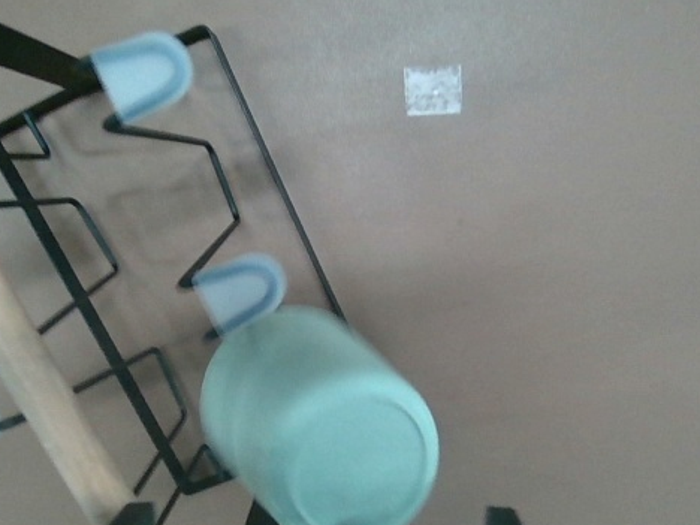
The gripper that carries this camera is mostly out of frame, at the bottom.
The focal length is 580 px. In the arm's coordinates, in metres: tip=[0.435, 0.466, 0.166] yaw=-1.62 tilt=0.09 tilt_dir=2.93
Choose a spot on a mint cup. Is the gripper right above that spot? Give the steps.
Mint cup: pixel (319, 431)
Going straight down, the gripper lands at: (328, 498)
Offset right in the image ≈ -0.002 m
Offset up in the image ≈ 0.021 m
Image right, in the arm's axes = (cos(yaw), sin(yaw)) = (cos(-1.62), sin(-1.62)) = (-0.049, -0.999)
Image up, in the arm's axes = (-sin(yaw), cos(yaw)) = (0.999, -0.049)
Move = offset right · image right + offset up · image up = -0.002 · (-0.049, -0.999) + 0.021 · (0.999, -0.049) = (0.021, 0.001) m
Goal = tip + move = (0.435, 0.466) + (0.021, 0.001) = (0.456, 0.467) m
Distance to move = √(0.021² + 0.001²) = 0.021 m
Lined up (within 0.02 m)? 0.021 ≥ 0.02, so no
